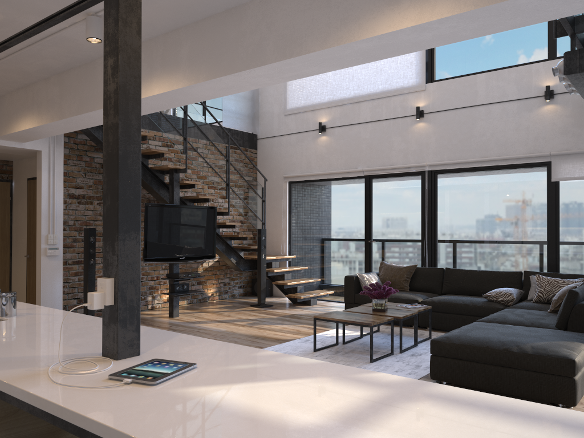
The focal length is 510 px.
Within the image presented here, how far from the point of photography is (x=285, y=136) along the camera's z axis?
8.92 metres

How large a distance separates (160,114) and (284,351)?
3.46 metres

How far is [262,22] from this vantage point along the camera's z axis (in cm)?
322

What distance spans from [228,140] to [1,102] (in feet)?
9.48

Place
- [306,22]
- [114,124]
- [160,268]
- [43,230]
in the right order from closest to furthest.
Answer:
[114,124] → [306,22] → [43,230] → [160,268]

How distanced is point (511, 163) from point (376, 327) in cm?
278

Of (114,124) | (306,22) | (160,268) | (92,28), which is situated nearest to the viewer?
(114,124)

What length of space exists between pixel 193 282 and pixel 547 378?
227 inches

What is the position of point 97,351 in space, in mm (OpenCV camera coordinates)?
(-755, 483, 1965)

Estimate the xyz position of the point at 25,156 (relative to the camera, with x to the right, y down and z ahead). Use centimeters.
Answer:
(-378, -100, 717)

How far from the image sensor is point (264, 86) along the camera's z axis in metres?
3.67

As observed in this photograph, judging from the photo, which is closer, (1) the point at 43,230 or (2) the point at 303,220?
(1) the point at 43,230

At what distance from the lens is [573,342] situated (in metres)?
3.68

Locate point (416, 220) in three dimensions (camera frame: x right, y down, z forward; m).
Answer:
(1.84, -0.09, 7.47)

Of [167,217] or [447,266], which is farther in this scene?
[447,266]

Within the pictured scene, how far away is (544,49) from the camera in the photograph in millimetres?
6406

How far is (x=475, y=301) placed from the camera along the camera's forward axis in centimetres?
576

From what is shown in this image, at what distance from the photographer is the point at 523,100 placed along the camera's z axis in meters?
6.49

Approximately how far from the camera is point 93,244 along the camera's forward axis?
633 cm

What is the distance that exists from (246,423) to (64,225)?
234 inches

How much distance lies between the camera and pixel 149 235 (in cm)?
634

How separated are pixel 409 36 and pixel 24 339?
2.40 metres

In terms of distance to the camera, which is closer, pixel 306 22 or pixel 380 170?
pixel 306 22
